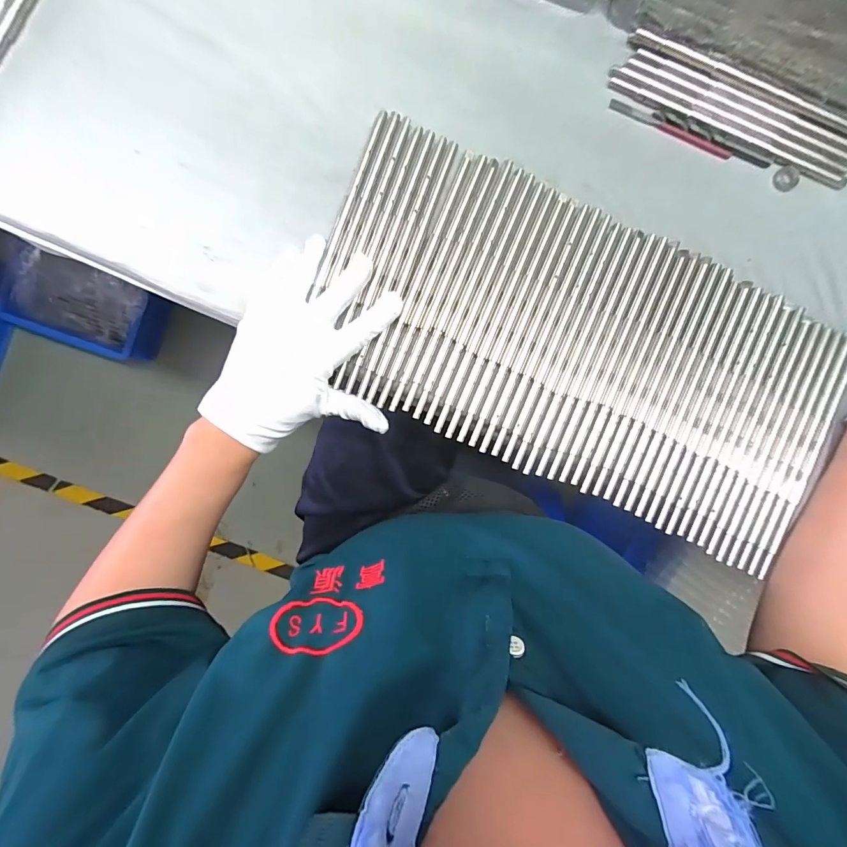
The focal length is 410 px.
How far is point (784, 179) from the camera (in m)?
0.34
